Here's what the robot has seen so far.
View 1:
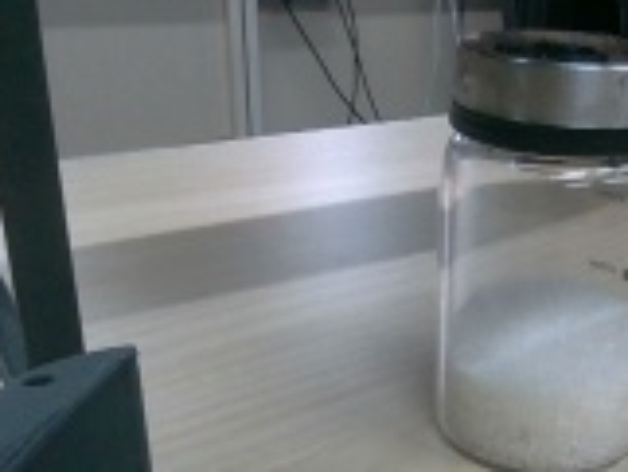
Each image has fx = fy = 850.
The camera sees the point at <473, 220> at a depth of 241 mm.
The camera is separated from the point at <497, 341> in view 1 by 244 mm.
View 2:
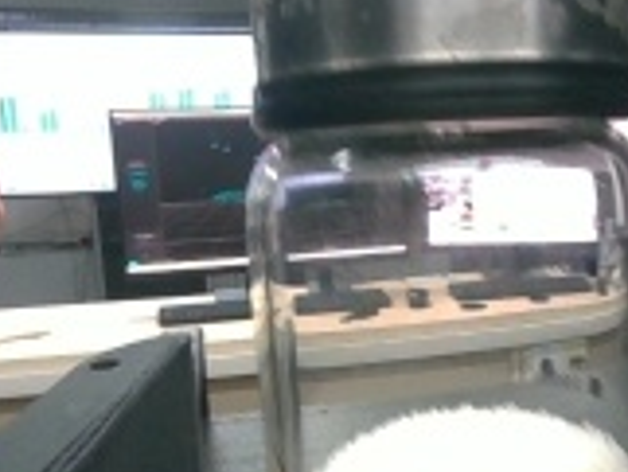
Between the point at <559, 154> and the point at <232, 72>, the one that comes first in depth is the point at <559, 154>.
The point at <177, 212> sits 1670 mm from the camera.
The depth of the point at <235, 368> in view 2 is 1347 mm.
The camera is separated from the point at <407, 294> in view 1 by 390 mm.
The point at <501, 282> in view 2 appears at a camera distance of 98 mm.
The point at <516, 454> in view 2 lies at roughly 100 mm from the camera.
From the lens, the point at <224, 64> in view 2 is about 3658 mm away.
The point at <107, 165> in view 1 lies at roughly 594 mm from the camera.
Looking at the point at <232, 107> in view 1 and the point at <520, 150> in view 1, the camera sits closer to the point at <520, 150> in view 1.
